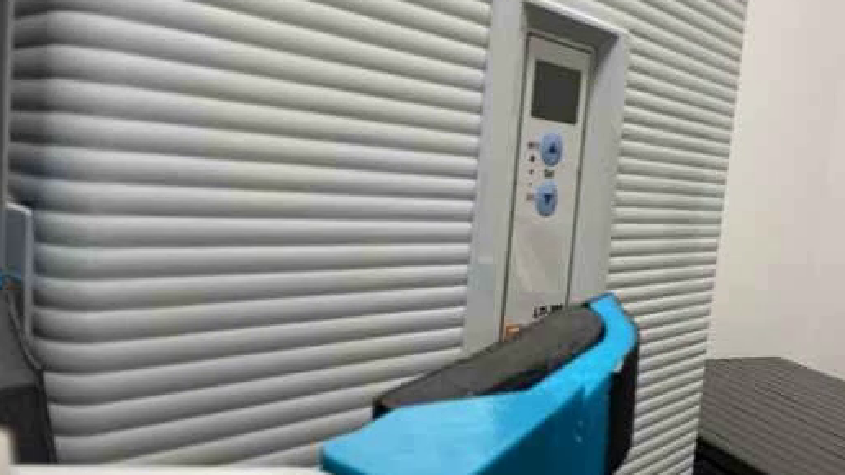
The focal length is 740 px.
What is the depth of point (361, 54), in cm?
21.0
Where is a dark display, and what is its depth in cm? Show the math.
Pixel: (557, 85)
Edge pixels: (554, 120), (558, 66)
Apparent size = sqrt((558 - 554)^2 + (120 - 66)^2) = 54 px
Physical size ≈ 2.0 cm
Depth = focal length * physical size / apparent size = 740 * 2.0 / 54 = 27.4 cm
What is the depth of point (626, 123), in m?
0.309
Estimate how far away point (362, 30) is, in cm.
20.9
